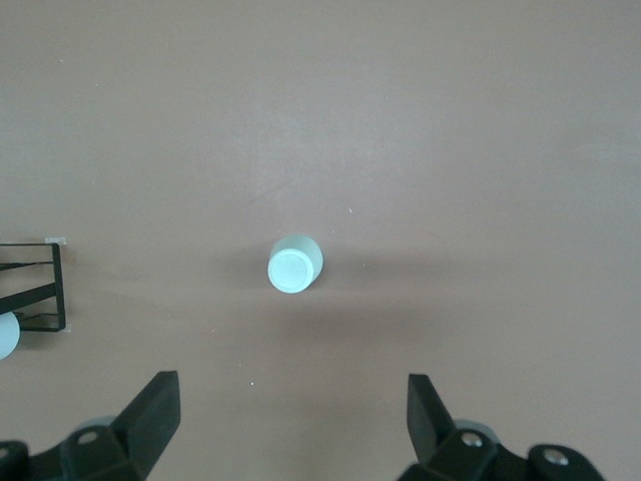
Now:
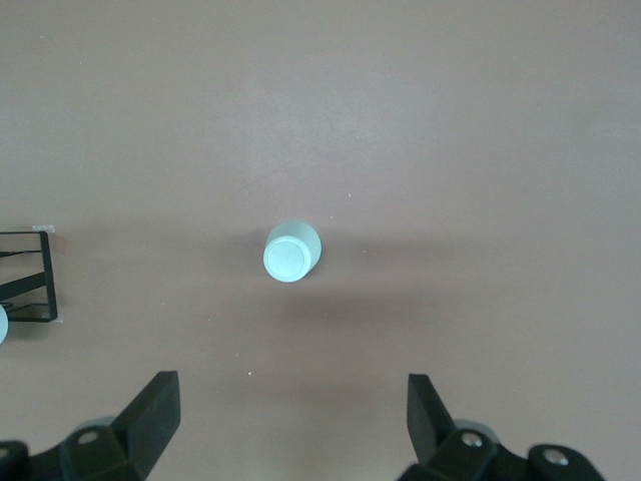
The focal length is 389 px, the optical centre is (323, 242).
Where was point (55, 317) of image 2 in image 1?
[63, 327]
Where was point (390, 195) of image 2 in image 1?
[389, 211]
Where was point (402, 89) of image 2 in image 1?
[400, 111]
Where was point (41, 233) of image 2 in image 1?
[53, 245]
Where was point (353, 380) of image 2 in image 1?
[353, 390]
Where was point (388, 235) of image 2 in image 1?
[387, 249]
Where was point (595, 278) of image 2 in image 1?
[586, 291]
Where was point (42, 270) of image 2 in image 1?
[53, 280]
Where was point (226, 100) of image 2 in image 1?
[234, 120]
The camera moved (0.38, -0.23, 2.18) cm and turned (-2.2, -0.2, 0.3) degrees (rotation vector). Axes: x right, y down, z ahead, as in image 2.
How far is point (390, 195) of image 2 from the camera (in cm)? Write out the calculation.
In image 1: (389, 211)
Lens distortion: small
With the camera's turn undone = (389, 211) rotated by (2.2, 0.2, -0.3) degrees = (390, 196)
Disparity in y = 196 - 195 = 1 px, too small to triangulate
Estimated depth ~ 52.3 cm
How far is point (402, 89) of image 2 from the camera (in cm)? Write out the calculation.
In image 1: (400, 111)
Lens distortion: small
With the camera's turn undone = (400, 111) rotated by (2.2, 0.2, -0.3) degrees = (402, 94)
Disparity in y = 94 - 89 = 5 px, too small to triangulate
Estimated depth ~ 49.8 cm
